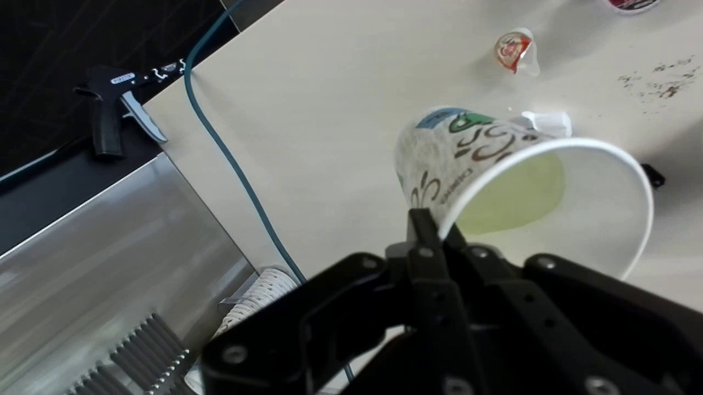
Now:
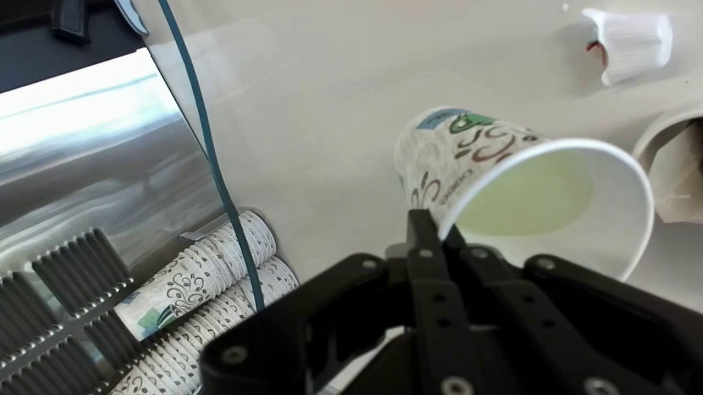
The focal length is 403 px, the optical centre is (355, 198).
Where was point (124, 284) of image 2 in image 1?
[182, 356]
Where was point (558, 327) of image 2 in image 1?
on the gripper
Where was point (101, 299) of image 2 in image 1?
[167, 374]
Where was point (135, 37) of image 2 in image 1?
[154, 145]
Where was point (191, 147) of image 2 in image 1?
[213, 226]
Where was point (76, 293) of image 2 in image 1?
[147, 372]
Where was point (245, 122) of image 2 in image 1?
[268, 197]
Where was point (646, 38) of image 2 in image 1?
[558, 126]
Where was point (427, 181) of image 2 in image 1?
moved
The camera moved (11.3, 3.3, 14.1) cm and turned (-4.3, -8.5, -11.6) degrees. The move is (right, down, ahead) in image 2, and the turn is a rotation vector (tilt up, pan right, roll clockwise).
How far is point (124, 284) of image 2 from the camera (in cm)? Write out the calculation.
Same point in image 1: (182, 356)
Lens distortion: small
With the camera's turn undone = (182, 356) rotated by (4.3, 8.5, 11.6) degrees = (229, 286)
Disparity in x = 229 - 124 = 105 px
Pixels from centre = 229 - 355 = -126 px
Depth = (focal length · move right - pixels from centre · move ahead) / disparity = (403 · 11.3 - (-126) · 14.1) / 105 = (4553.9 - (-1776.6)) / 105 = 6330.5 / 105 = 60.3 cm
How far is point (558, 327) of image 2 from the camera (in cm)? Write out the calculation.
Same point in image 1: it moves with the camera, so can't triangulate
Depth ≈ 8.7 cm
